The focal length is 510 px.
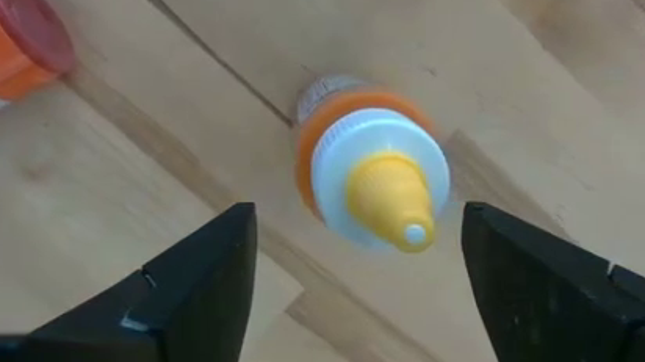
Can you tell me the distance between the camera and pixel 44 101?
0.606 feet

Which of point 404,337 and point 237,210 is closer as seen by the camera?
point 237,210

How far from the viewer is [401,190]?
9.8 cm

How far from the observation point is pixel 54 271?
0.20 meters

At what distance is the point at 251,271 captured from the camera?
0.320ft

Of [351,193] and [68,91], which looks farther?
[68,91]

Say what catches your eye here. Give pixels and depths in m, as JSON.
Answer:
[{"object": "red cap", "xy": [30, 22], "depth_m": 0.159}]

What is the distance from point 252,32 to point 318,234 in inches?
3.21

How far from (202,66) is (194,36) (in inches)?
0.43

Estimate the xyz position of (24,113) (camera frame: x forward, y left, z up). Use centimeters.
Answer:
(18.5, 11.0, 2.5)

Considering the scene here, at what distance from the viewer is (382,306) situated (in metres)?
0.21

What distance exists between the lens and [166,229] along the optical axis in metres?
0.20

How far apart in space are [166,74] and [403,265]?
0.388ft

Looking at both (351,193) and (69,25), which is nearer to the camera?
(351,193)

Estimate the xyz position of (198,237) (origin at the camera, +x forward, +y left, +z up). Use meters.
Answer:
(0.088, 0.021, -0.009)

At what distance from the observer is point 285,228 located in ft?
0.66

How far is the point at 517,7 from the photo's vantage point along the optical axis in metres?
0.19

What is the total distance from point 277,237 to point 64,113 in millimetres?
92
